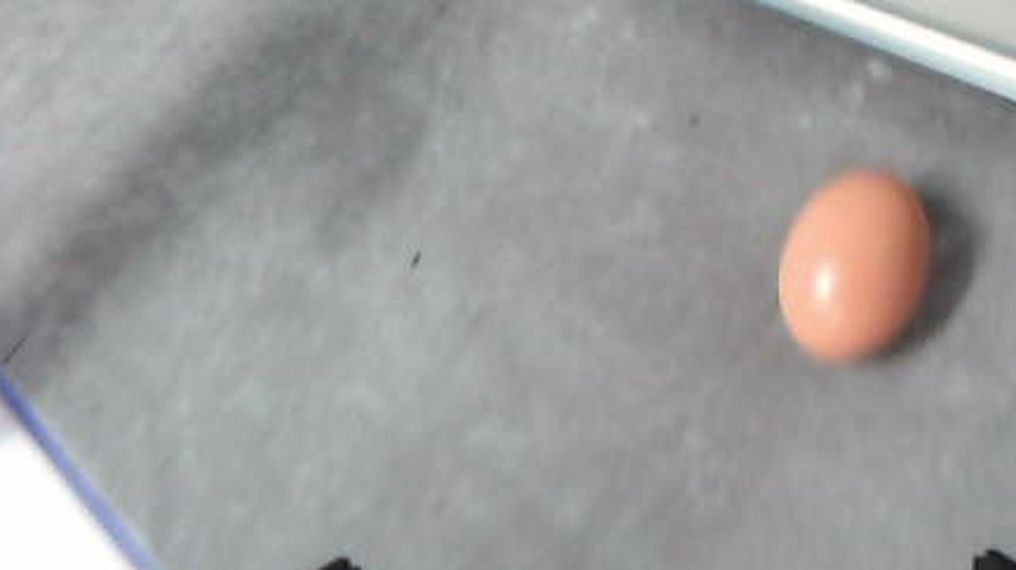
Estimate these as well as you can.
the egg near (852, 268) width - 4.3cm
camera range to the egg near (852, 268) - 30.6cm
